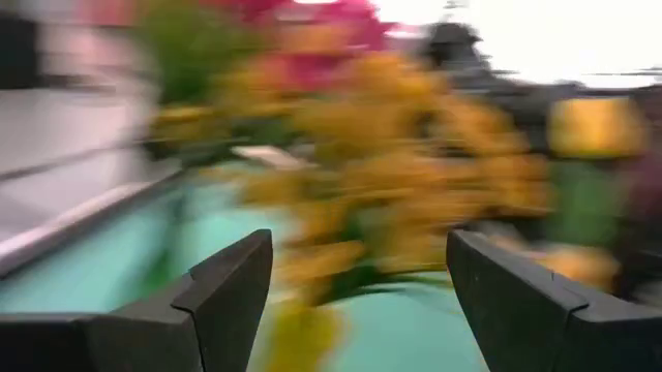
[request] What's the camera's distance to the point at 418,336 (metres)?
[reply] 0.446 m
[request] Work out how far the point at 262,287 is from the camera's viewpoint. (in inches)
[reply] 3.7 in
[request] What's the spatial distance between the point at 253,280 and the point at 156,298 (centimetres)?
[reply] 2.7 cm
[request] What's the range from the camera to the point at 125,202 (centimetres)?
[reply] 47.0 cm
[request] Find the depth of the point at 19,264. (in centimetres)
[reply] 32.1 cm
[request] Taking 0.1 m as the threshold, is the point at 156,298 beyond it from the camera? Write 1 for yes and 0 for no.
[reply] 0
